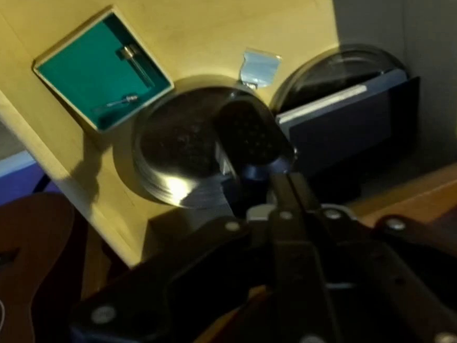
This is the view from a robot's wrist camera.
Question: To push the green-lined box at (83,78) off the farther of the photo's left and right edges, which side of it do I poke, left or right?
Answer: Left.

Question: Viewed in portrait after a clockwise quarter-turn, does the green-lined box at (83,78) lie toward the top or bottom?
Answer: Top.

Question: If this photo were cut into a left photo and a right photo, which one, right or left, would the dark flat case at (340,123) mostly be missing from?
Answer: Left.

